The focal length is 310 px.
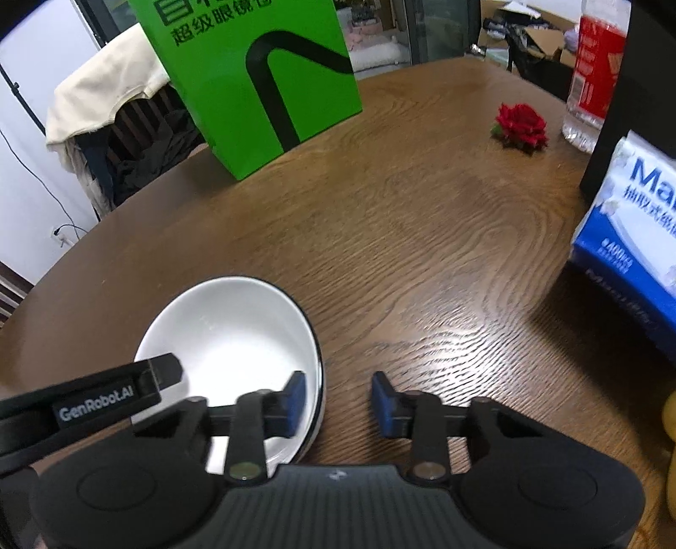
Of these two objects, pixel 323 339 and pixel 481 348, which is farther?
pixel 323 339

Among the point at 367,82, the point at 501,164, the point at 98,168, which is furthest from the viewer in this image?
the point at 98,168

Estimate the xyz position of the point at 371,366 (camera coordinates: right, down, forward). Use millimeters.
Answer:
(20, 37, 188)

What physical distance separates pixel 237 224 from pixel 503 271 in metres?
0.22

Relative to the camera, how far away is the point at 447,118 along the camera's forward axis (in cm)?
28.8

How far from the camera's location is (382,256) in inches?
8.73

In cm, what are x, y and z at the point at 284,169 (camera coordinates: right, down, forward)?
(-5.5, -13.7, 29.3)

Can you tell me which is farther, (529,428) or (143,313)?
(143,313)

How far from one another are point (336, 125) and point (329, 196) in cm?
12.2

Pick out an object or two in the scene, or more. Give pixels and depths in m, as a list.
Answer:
- glossy green bag [254, 85]: 0.236 m
- red flower [522, 125]: 0.231 m
- bench [423, 237]: 0.223 m

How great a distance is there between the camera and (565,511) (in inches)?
1.42

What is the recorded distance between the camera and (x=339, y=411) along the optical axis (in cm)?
17.9

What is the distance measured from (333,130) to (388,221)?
156 millimetres

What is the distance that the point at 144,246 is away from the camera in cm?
29.1

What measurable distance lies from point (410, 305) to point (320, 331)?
61 millimetres

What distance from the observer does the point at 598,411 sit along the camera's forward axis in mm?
140

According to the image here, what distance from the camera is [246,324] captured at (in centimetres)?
16.6

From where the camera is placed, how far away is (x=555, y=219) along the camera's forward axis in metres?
0.21
